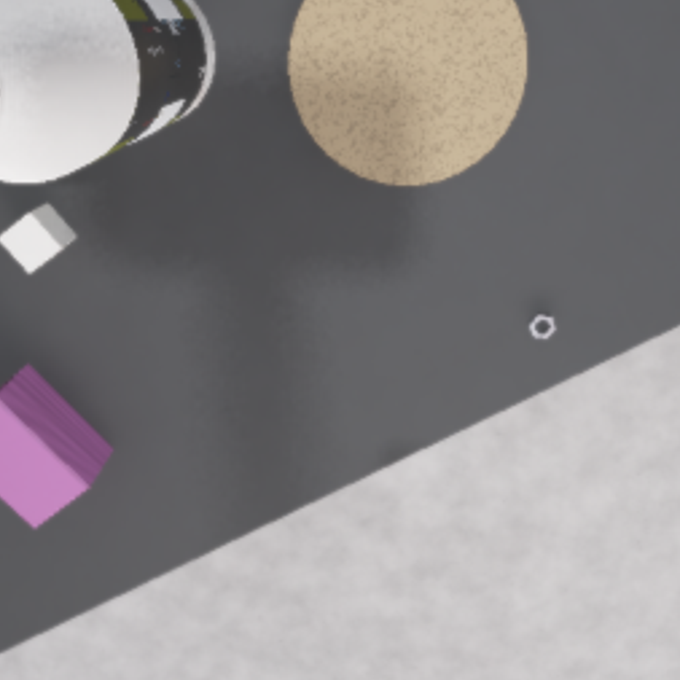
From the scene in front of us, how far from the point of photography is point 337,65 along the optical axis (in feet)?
0.999

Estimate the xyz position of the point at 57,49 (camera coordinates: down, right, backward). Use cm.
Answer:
(-6.7, -6.5, -18.4)

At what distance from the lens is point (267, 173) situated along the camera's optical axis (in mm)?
326

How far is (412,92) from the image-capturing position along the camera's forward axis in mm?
306

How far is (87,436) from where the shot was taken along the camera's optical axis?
0.367 m

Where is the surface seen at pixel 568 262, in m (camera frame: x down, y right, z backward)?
(-0.033, 0.096, -0.332)

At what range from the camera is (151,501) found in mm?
389

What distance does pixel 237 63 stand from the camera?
31.0 cm

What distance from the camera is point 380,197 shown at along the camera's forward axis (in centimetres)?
32.7

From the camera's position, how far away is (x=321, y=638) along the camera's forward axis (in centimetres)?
157.9
